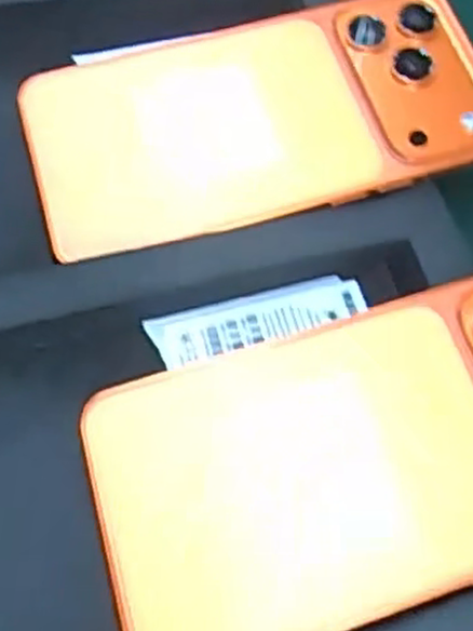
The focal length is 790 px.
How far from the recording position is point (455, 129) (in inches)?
10.47

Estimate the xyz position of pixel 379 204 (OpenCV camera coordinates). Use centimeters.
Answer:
(4.9, -3.8, 26.9)

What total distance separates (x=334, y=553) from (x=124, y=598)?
5.6 cm

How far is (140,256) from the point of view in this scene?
0.244 metres

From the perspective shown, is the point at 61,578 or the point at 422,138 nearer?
the point at 61,578

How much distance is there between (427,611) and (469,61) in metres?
0.175

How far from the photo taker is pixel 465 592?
0.232 metres

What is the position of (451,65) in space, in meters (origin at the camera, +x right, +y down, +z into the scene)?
(0.078, -0.089, 0.272)

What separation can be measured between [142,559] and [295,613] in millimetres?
42

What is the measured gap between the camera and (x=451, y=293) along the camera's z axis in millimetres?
253

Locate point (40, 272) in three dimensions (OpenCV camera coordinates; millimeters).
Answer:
(-58, -14, 237)

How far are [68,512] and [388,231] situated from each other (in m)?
0.133

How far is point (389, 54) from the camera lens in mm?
274

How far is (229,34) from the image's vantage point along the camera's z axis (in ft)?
0.909

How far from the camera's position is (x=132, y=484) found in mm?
236

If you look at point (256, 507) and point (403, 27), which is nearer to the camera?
point (256, 507)

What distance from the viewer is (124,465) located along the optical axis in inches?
9.31

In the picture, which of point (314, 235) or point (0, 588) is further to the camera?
point (314, 235)

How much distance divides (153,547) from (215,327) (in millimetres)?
68

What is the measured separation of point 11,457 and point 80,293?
49 millimetres

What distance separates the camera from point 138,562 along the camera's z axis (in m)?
0.230
